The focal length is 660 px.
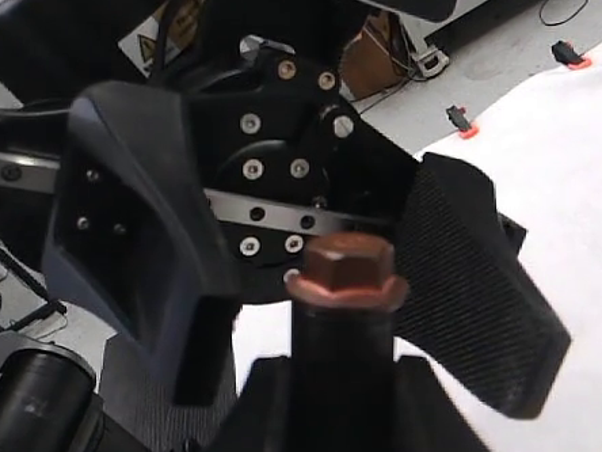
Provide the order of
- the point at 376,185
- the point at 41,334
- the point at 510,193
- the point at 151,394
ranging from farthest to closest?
1. the point at 41,334
2. the point at 151,394
3. the point at 510,193
4. the point at 376,185

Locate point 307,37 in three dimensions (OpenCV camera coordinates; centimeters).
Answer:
(0.2, -5.8, 20.5)

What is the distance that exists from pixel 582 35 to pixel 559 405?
6.745ft

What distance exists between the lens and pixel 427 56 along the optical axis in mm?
2473

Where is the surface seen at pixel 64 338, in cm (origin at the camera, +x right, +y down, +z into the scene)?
(-84.4, 40.1, 246.1)

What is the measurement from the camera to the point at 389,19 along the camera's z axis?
2502mm

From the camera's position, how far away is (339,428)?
10.4 centimetres

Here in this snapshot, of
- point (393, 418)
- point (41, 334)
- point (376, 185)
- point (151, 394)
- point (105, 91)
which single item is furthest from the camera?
point (41, 334)

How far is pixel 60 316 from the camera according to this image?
2617 millimetres

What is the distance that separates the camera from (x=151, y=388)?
25.57 inches

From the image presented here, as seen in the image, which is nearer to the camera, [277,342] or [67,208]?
[67,208]

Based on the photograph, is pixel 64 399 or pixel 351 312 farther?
pixel 64 399

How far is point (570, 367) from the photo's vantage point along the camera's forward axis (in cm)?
42.6

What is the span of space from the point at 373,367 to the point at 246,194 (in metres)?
0.106

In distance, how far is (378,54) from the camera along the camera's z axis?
2.466 metres

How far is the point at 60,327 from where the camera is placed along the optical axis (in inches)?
100.11

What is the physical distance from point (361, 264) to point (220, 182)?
103 millimetres

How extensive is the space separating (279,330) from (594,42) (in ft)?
6.231

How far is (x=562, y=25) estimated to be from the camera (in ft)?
7.496

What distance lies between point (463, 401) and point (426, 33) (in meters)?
2.224

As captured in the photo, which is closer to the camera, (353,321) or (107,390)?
(353,321)

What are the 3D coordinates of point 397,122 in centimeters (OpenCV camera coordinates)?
(35.1, -37.4, 238.9)

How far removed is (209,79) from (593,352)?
33.5 cm
